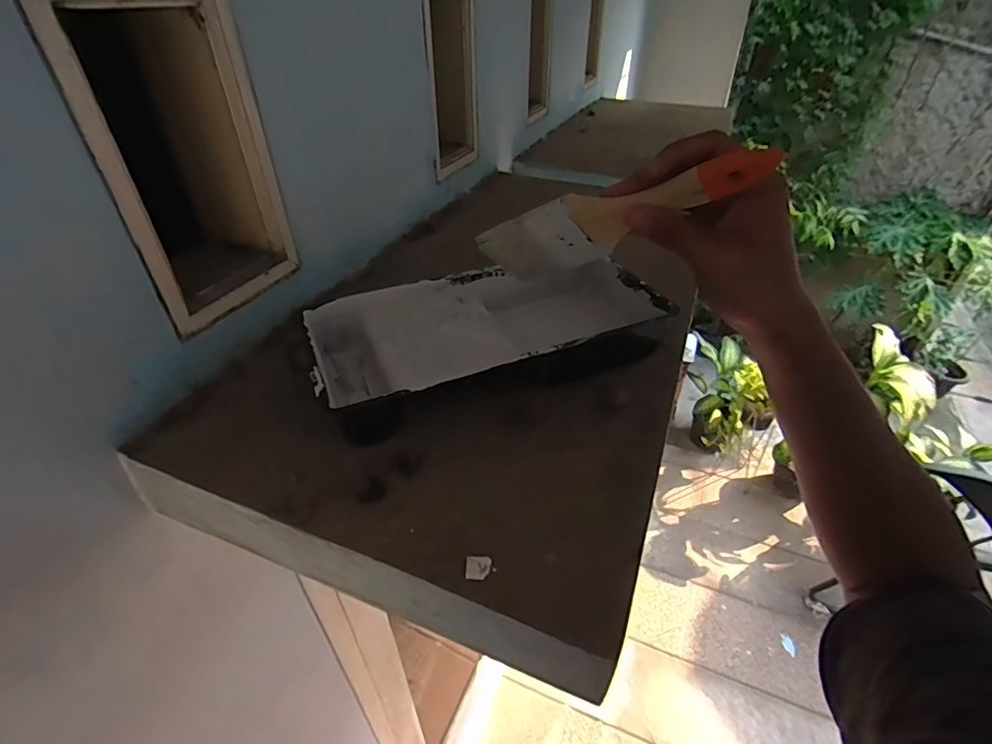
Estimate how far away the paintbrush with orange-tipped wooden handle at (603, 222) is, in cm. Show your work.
Edge pixels: (484, 255), (783, 156)
Physical size: about 21.2 cm
Size in pixels = sqrt((783 - 484)^2 + (255 - 156)^2) = 315 px
Focal length: about 490 px
Depth = focal length * physical size / size in pixels = 490 * 21.2 / 315 = 33.0 cm
